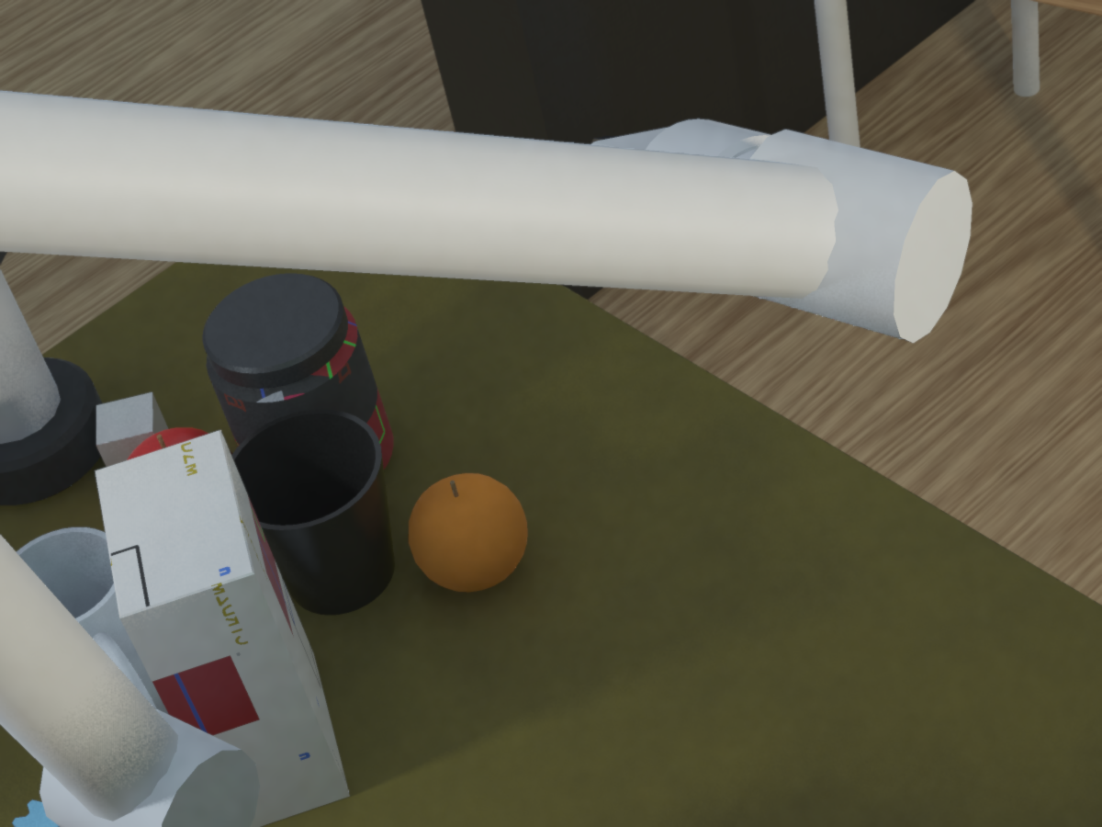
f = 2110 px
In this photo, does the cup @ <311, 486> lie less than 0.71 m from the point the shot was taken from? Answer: No.
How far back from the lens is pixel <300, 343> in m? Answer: 1.095 m.
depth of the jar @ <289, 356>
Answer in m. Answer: 1.089 m.
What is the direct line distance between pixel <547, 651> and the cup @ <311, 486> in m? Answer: 0.161 m.
